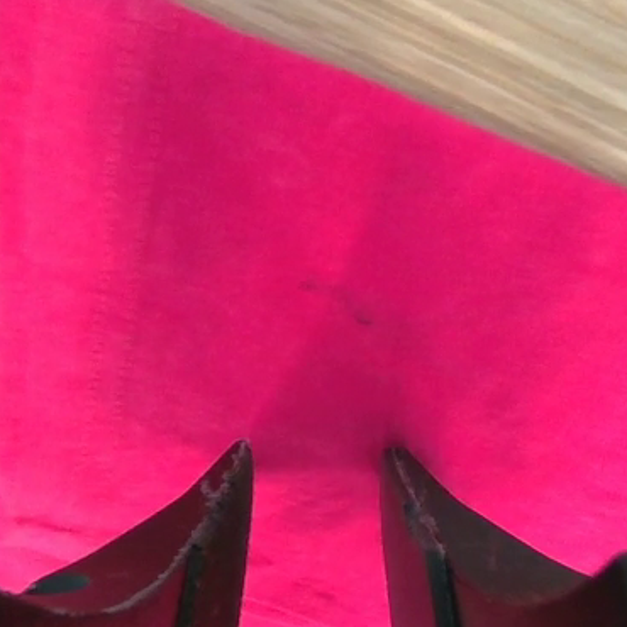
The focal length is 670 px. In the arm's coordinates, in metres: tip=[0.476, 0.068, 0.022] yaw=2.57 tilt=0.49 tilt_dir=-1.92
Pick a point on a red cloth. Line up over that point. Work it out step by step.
Red cloth: pixel (249, 244)
Spot straight below the gripper: (323, 449)
Error right in the picture ≈ -0.015 m
Error up in the picture ≈ 0.047 m
Picture right, in the arm's axes = (cos(yaw), sin(yaw)) = (cos(2.57), sin(2.57)) = (-0.841, 0.541)
Picture up, in the arm's axes = (-sin(yaw), cos(yaw)) = (-0.541, -0.841)
Move = error right × picture right + error up × picture up = -0.015 × (-0.841, 0.541) + 0.047 × (-0.541, -0.841) = (-0.013, -0.048) m
Goal = tip + move = (0.476, 0.068) + (-0.013, -0.048) = (0.463, 0.020) m
Length of the move = √((-0.013)² + (-0.048)²) = 0.050 m
Already lined up (within 0.02 m)? 0.050 ≥ 0.02, so no
